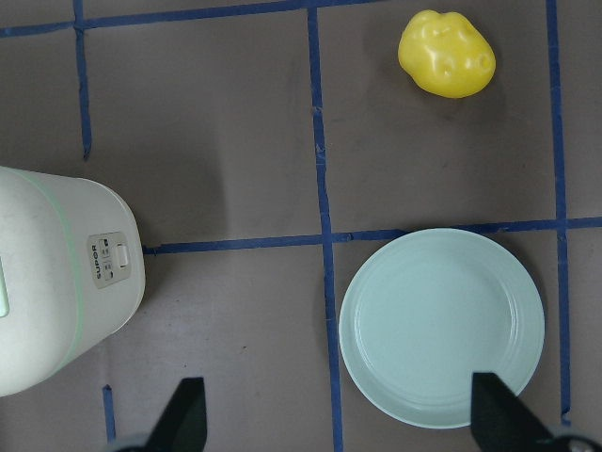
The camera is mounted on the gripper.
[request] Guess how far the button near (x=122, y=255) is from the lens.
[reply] Around 390 millimetres.
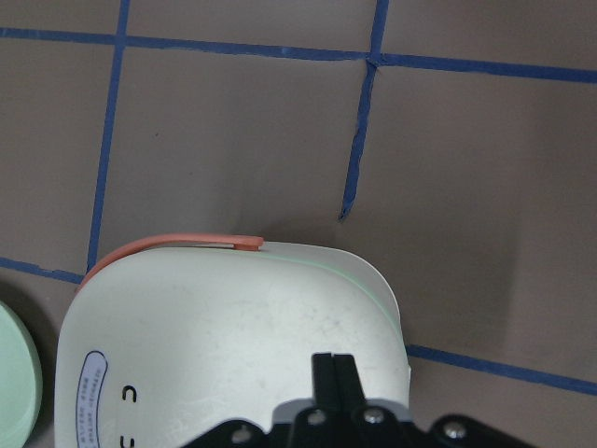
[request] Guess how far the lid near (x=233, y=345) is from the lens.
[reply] Around 202 millimetres.
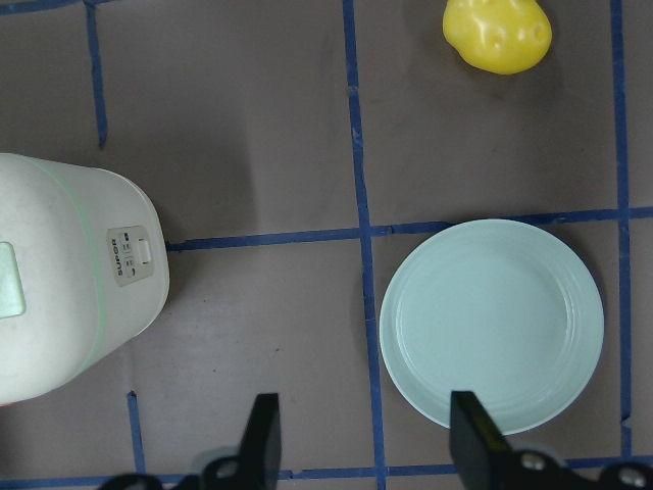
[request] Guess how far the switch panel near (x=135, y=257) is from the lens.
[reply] Around 371 millimetres.
